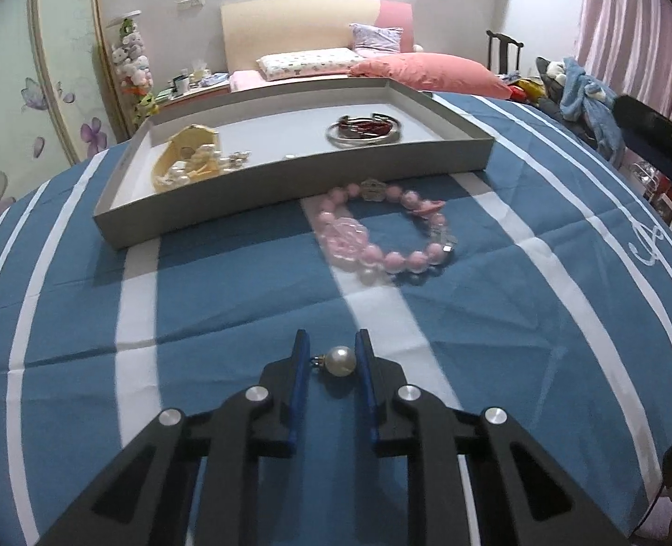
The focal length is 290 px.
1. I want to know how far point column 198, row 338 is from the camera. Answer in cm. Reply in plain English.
I'd say 12.9 cm.
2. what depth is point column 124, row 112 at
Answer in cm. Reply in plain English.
138.6 cm.
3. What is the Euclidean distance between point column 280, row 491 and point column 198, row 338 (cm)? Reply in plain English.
It's about 8.2 cm.
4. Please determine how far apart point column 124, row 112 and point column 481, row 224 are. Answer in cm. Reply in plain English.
Estimated: 230.0 cm.
